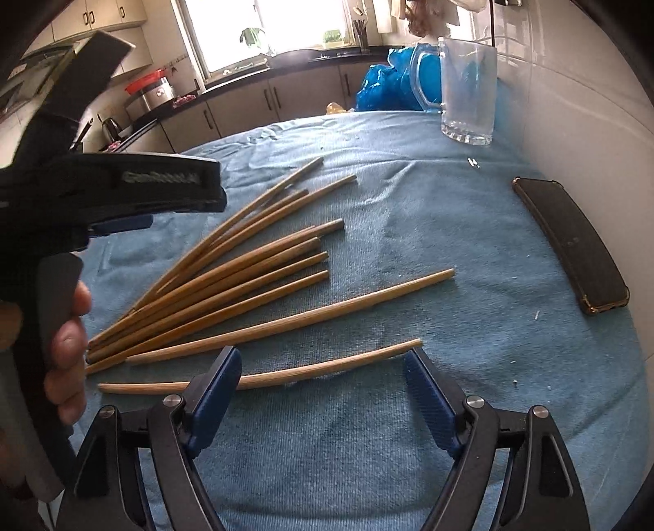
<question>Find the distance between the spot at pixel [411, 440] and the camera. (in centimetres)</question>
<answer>9.6 centimetres</answer>
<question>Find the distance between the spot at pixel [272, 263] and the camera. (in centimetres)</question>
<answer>17.1 centimetres</answer>
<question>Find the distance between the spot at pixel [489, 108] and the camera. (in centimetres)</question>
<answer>21.3 centimetres</answer>
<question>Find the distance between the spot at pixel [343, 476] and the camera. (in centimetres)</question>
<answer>9.1 centimetres</answer>
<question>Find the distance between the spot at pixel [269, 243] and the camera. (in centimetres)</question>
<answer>18.3 centimetres</answer>
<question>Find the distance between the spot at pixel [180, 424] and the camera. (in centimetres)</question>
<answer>6.2 centimetres</answer>
